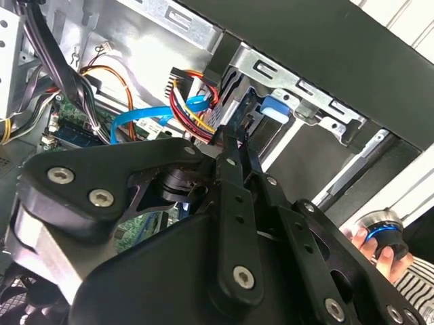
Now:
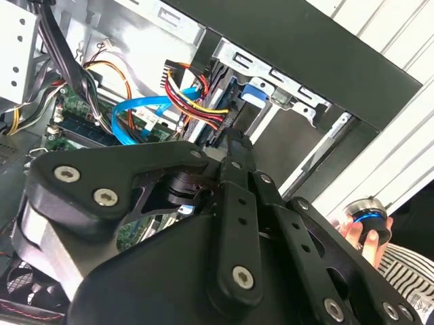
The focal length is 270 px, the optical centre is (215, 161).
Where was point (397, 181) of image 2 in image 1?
[415, 192]
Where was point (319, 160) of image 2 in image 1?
[349, 183]
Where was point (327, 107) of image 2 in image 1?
[362, 123]
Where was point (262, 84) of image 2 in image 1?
[286, 97]
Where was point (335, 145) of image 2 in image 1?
[368, 166]
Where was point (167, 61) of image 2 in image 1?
[173, 69]
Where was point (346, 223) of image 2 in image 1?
[359, 235]
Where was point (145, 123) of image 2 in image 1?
[147, 133]
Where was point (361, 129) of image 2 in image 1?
[400, 149]
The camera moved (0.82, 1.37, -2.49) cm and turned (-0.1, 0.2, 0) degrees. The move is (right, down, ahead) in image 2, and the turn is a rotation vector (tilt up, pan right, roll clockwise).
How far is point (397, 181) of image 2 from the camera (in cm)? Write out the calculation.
Same point in image 1: (415, 192)
Lens distortion: small
With the camera's turn undone = (415, 192) rotated by (0.1, -0.2, 0) degrees = (414, 191)
Disparity in x = 414 − 397 = 17 px
Pixels from centre = 414 − 215 = 199 px
Depth = (focal length × move right − pixels from centre × move ahead) ÷ disparity = (270 × 0.82 − 199 × (-2.49)) ÷ 17 = (221.4 − (-495.51)) ÷ 17 = 716.91 ÷ 17 = 42.2 cm
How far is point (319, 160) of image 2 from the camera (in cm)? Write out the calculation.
Same point in image 1: (349, 183)
Lens distortion: small
With the camera's turn undone = (349, 183) rotated by (0.1, -0.2, 0) degrees = (348, 182)
Disparity in x = 348 − 319 = 29 px
Pixels from centre = 348 − 215 = 133 px
Depth = (focal length × move right − pixels from centre × move ahead) ÷ disparity = (270 × 0.82 − 133 × (-2.49)) ÷ 29 = (221.4 − (-331.17)) ÷ 29 = 552.57 ÷ 29 = 19.1 cm
